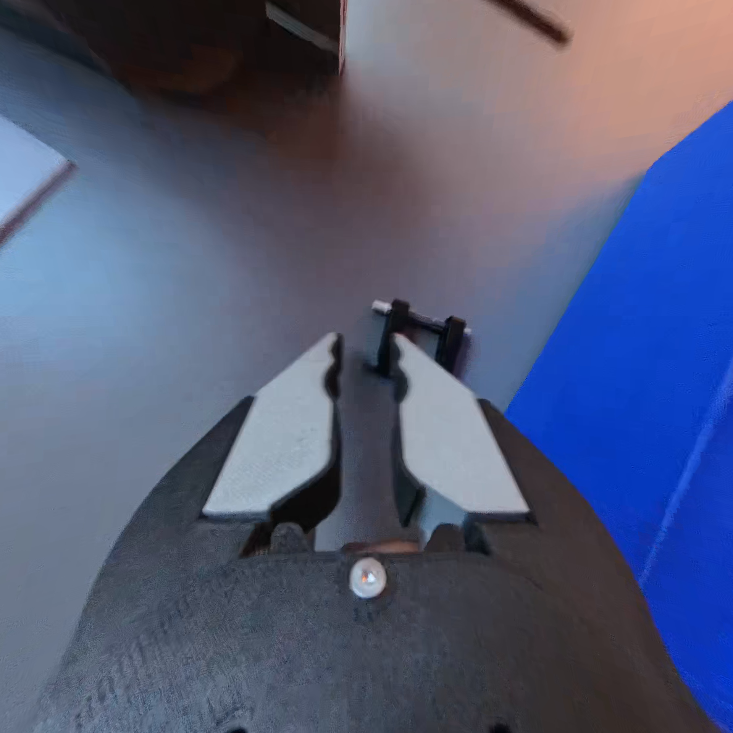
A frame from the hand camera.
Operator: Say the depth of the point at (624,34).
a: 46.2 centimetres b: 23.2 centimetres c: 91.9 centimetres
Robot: b: 23.2 centimetres
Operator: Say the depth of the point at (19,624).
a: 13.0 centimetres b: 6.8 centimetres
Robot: a: 13.0 centimetres
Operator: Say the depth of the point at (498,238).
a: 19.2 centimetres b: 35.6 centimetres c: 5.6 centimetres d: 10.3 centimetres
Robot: a: 19.2 centimetres
